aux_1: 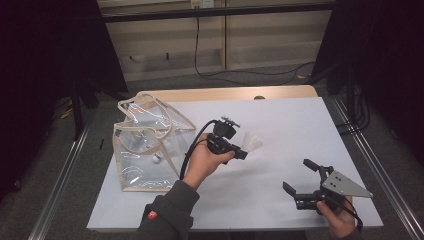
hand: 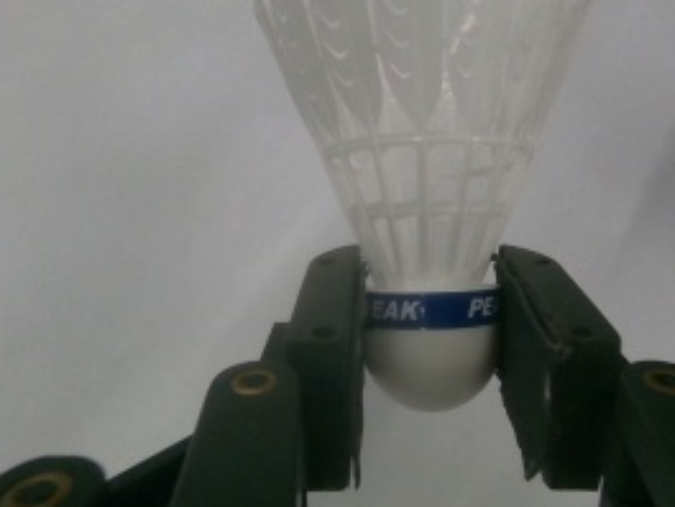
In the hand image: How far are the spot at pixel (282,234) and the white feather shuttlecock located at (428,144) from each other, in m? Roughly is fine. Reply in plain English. The real-world distance between the spot at pixel (282,234) and the white feather shuttlecock located at (428,144) is approximately 0.13 m.
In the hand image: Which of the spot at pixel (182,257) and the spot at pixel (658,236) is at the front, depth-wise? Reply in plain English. Depth-wise, of the spot at pixel (182,257) and the spot at pixel (658,236), the nearer is the spot at pixel (182,257).
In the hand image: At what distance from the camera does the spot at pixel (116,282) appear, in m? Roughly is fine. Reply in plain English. Looking through the camera, the spot at pixel (116,282) is about 0.18 m away.
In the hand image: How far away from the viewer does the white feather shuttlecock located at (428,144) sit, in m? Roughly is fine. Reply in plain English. The distance between the lens and the white feather shuttlecock located at (428,144) is 0.07 m.
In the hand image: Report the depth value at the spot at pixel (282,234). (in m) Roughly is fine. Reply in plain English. In camera coordinates, the spot at pixel (282,234) has a depth of 0.20 m.
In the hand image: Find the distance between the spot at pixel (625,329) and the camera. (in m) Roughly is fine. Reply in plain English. Relative to the camera, the spot at pixel (625,329) sits at a depth of 0.22 m.
